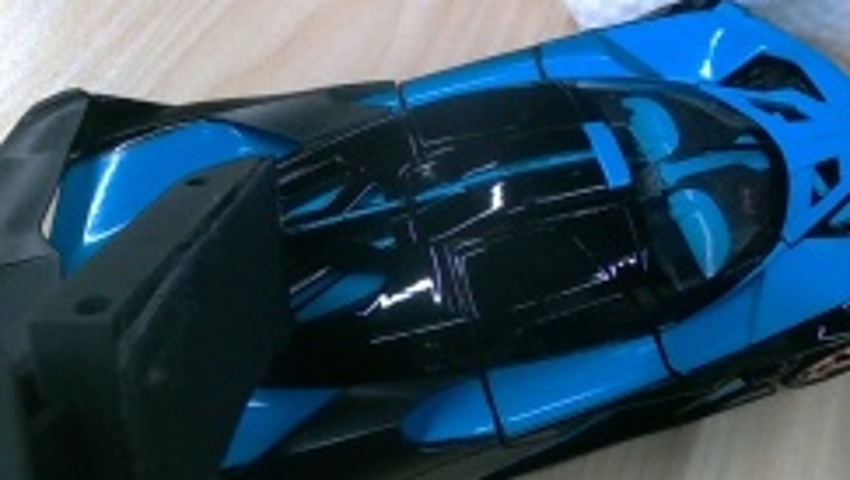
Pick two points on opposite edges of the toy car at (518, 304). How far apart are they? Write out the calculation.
Actual size ≈ 6.2 cm
Endpoints: (444, 72), (566, 452)
Apparent size = √((566 − 444)² + (452 − 72)²) = 399 px
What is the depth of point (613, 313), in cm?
10.4
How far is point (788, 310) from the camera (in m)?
0.11
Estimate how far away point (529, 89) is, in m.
0.12
